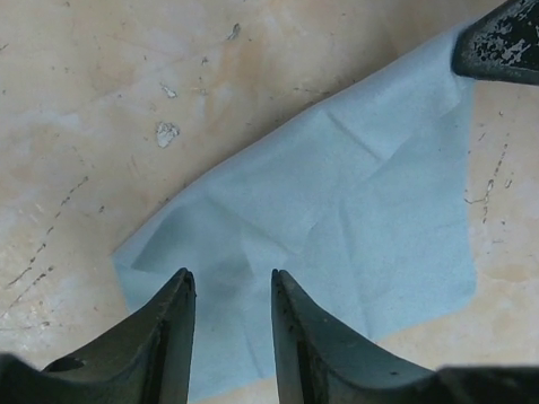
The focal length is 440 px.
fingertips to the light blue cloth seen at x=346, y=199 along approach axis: 0.035 m
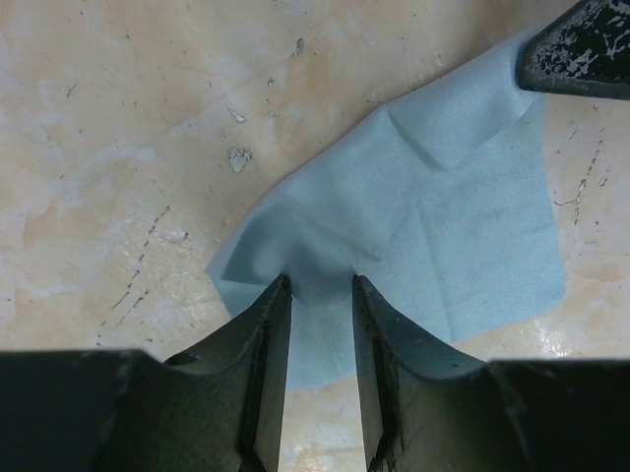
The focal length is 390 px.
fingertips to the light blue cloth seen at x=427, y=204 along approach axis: 0.022 m
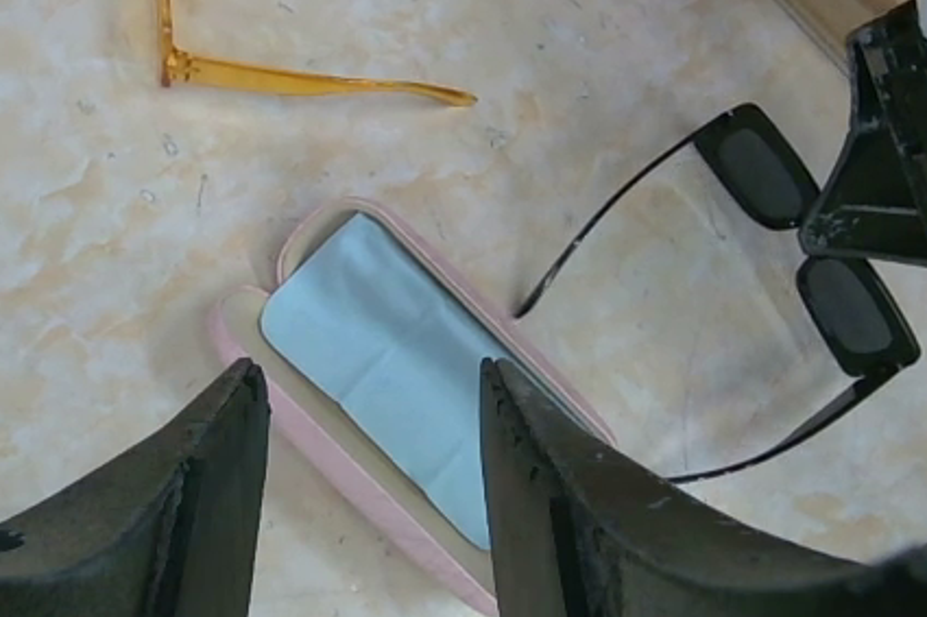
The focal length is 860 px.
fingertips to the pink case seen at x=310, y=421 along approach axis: 0.078 m
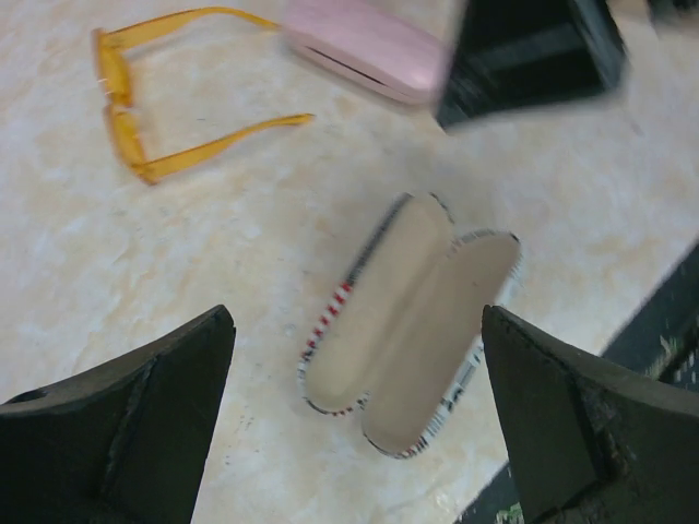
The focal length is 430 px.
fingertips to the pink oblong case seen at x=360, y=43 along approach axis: 0.272 m
